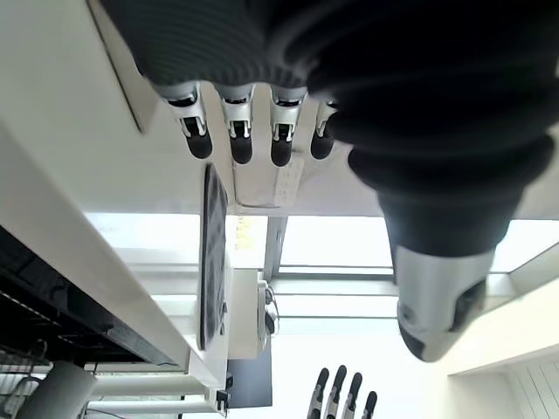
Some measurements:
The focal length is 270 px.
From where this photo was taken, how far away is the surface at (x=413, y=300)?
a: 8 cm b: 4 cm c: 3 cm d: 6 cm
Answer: a
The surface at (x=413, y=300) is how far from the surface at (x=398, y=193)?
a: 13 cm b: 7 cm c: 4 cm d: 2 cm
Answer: c
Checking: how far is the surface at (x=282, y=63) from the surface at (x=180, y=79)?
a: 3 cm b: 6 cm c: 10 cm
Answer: a
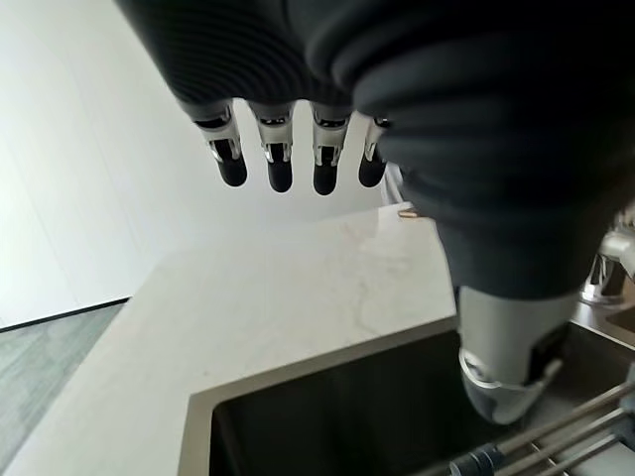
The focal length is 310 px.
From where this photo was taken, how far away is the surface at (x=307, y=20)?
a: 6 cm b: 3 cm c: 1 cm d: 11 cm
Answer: a
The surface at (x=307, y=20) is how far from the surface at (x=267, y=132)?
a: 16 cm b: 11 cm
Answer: b
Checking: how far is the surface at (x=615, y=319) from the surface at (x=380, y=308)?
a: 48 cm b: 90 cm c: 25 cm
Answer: c
